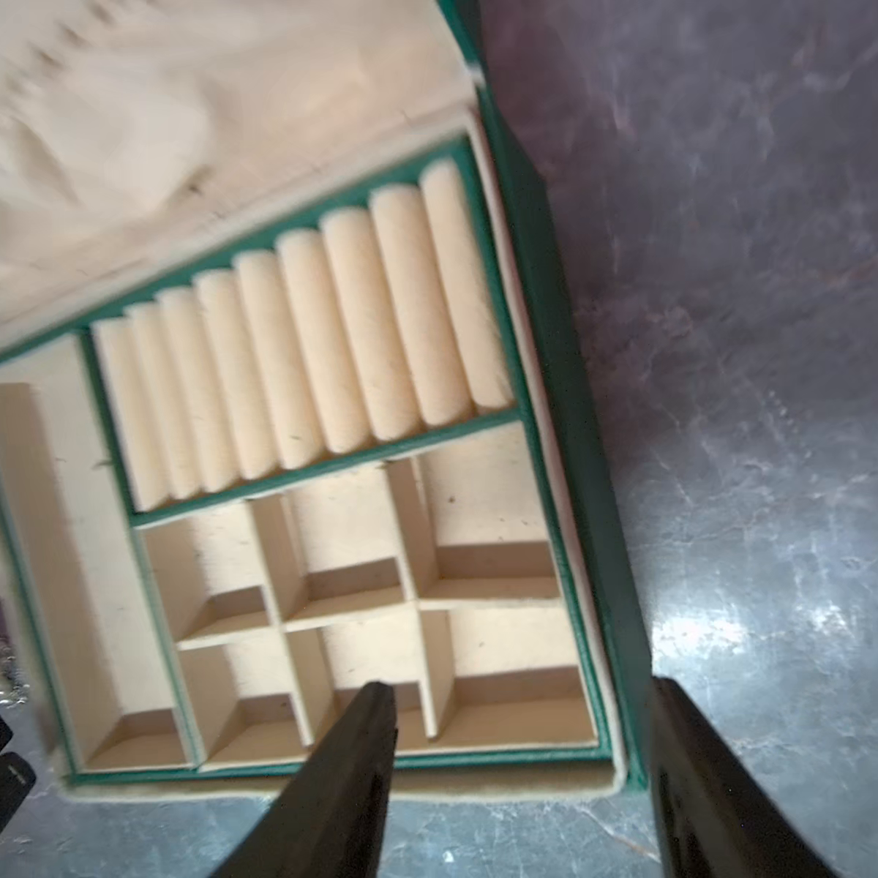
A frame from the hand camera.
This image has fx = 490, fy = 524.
Prompt: What is the two-direction offset between the gripper axis and the lid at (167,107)? I need it in m.
Response: left 0.092 meters, then up 0.101 meters

Prompt: How far forward, along the gripper's axis, is the lid from the tips of the jaws? I need it in m.
Response: 0.087 meters

